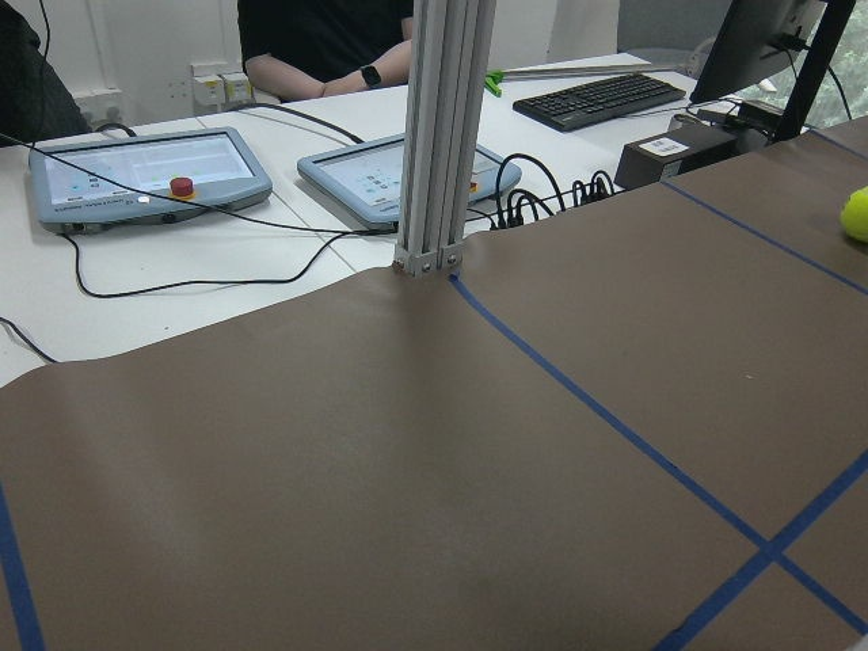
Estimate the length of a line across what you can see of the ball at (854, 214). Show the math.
Physical size ≈ 5.6 cm
Endpoints: (854, 191), (854, 238)
Apparent size = 238 − 191 = 47 px
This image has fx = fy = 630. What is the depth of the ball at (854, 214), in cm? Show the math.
Distance from the camera = focal length × physical size ÷ apparent size = 630 × 5.6 ÷ 47 = 75.1 cm
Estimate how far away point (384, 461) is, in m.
0.45
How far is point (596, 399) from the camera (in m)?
0.52
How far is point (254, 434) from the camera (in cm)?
45.5
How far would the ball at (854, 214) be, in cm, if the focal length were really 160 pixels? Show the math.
Distance from the camera = focal length × physical size ÷ apparent size = 160 × 5.6 ÷ 47 = 19.1 cm
